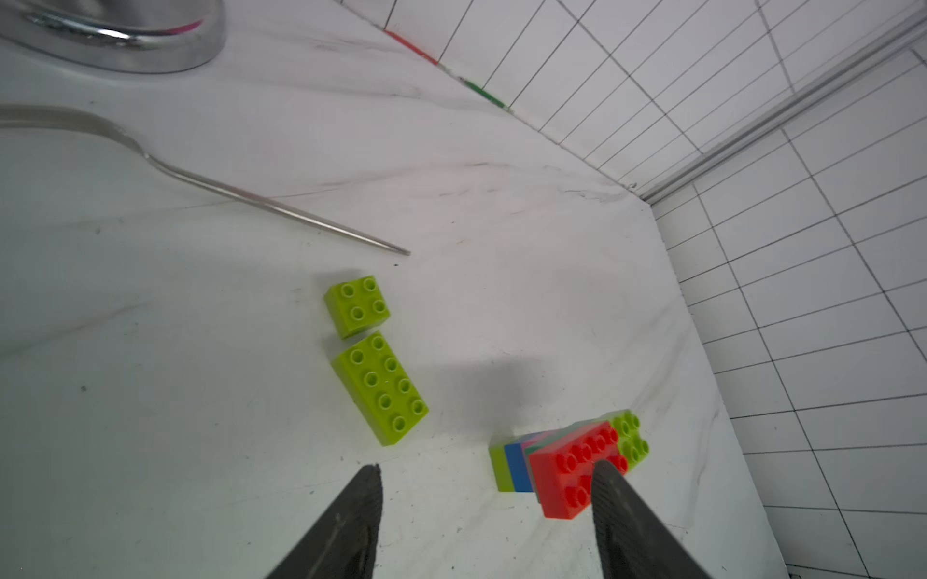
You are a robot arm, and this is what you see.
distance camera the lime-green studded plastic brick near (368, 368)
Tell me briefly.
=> Approximately 21.4 cm.
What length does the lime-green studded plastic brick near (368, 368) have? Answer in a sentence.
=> I'd say 6.3 cm.
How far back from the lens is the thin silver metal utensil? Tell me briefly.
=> 18.7 cm or so.
